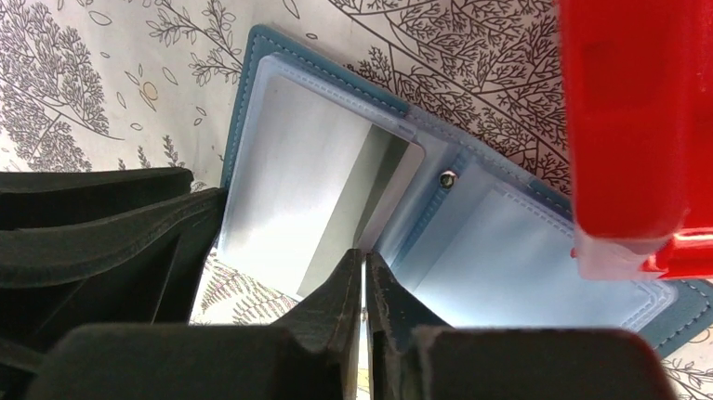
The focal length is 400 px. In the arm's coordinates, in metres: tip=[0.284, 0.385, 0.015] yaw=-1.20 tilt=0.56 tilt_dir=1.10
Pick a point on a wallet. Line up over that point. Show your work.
Wallet: pixel (464, 223)
Going straight down, the gripper lands at: (367, 253)
Error right in the image ≈ 0.034 m
Error up in the image ≈ 0.020 m
Image right, in the arm's axes = (cos(yaw), sin(yaw)) = (cos(-1.20), sin(-1.20)) = (0.362, -0.932)
Image up, in the arm's axes = (-sin(yaw), cos(yaw)) = (0.932, 0.362)
Move = error right × image right + error up × image up = 0.034 × (0.362, -0.932) + 0.020 × (0.932, 0.362) = (0.031, -0.024) m
New position = tip + move = (0.284, 0.385) + (0.031, -0.024) = (0.315, 0.361) m
Distance to move = √(0.031² + (-0.024)²) = 0.039 m
Lined up already (within 0.02 m)? 0.039 ≥ 0.02, so no
